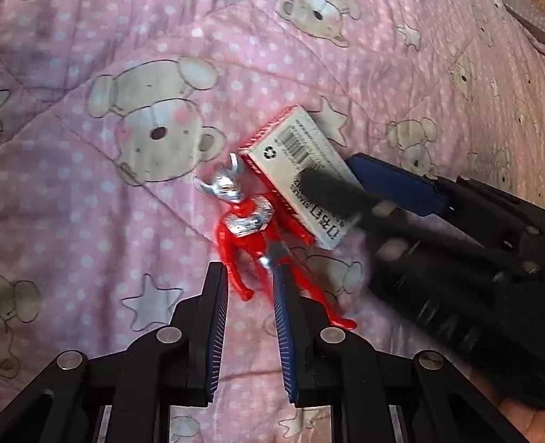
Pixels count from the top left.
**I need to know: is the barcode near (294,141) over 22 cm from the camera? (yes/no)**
No.

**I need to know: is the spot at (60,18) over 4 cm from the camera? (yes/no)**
Yes.

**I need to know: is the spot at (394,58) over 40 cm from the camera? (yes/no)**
No.

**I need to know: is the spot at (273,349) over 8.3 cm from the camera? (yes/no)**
Yes.

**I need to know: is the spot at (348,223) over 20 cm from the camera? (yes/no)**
No.

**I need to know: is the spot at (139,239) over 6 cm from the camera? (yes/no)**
Yes.

